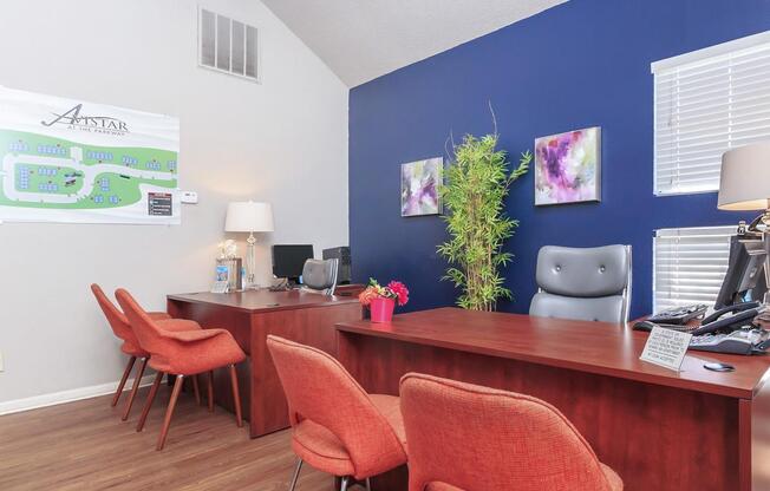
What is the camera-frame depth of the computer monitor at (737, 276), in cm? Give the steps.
Edge pixels: (748, 233), (731, 305)
Actual span across the line of sight: about 27.6 cm
Span in pixels = sqrt((748 - 731)^2 + (305 - 233)^2) = 74 px
Focal length: about 480 px
Depth = focal length * actual span / span in pixels = 480 * 27.6 / 74 = 179.0 cm
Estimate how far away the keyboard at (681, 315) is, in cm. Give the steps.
Edge pixels: (647, 319), (707, 309)
Actual span across the line of sight: about 24.3 cm
Span in pixels = sqrt((707 - 647)^2 + (319 - 309)^2) = 61 px
Depth = focal length * actual span / span in pixels = 480 * 24.3 / 61 = 191.2 cm
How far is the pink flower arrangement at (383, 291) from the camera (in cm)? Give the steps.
Edge pixels: (359, 294), (409, 294)
Actual span across the line of sight: about 21.2 cm
Span in pixels = 409 - 359 = 50 px
Depth = focal length * actual span / span in pixels = 480 * 21.2 / 50 = 203.5 cm
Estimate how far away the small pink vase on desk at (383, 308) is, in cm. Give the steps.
Edge pixels: (369, 307), (395, 307)
Actual span across the line of sight: about 10.7 cm
Span in pixels = 395 - 369 = 26 px
Depth = focal length * actual span / span in pixels = 480 * 10.7 / 26 = 197.5 cm
